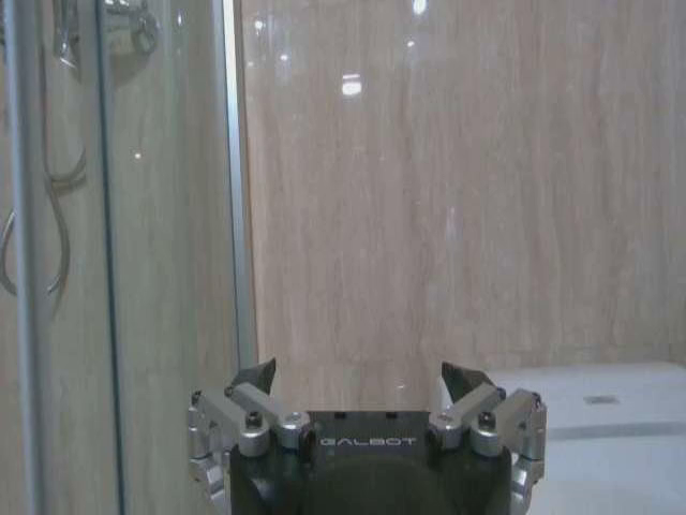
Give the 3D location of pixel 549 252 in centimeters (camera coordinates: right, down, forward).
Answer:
(42.2, -2.1, 70.9)

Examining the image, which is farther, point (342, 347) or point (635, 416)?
point (342, 347)

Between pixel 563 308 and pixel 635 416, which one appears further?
pixel 563 308

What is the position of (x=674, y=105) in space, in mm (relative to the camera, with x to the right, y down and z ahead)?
(673, -246, 695)

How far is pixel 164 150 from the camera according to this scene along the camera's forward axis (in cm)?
72.9

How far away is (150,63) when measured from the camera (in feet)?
2.252

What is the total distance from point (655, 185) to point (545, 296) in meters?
0.279

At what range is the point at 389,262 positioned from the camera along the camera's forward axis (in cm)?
74.2

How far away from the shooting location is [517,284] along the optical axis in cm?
71.4

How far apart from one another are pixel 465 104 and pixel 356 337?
443 millimetres

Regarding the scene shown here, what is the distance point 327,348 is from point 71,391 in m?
0.569

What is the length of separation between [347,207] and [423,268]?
0.626ft

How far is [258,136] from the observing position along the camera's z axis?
77.2cm

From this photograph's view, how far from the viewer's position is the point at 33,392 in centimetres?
28.8

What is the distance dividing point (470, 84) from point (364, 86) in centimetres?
22.7

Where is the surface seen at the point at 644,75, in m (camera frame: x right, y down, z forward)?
(0.621, -0.296, 0.704)

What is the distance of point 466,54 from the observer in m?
0.746

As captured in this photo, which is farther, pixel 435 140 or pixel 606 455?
pixel 435 140

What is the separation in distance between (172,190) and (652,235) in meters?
0.992

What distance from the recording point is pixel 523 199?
717mm

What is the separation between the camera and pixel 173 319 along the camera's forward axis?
72.0 centimetres
